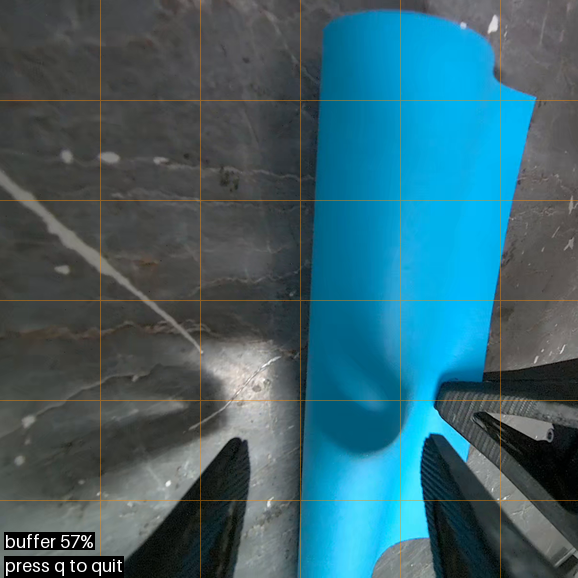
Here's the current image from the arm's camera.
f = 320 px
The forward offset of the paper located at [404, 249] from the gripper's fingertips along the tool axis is 2.0 centimetres.
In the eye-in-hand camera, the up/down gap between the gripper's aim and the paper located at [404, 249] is 5.4 centimetres up.
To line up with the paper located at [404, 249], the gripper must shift right.
